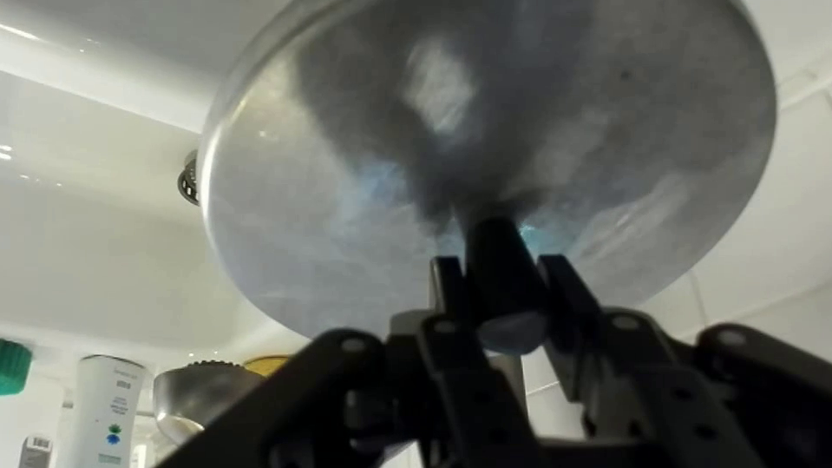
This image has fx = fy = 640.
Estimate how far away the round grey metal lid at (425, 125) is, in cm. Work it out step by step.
True span ~ 13.9 cm
Edges: (200, 149), (775, 88)
Apparent span = sqrt((775 - 200)**2 + (149 - 88)**2) = 578 px
Distance from the camera = focal length * true span / apparent span = 640 * 13.9 / 578 = 15.4 cm
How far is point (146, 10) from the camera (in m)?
0.420
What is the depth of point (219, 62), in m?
0.436
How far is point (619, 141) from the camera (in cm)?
15.8
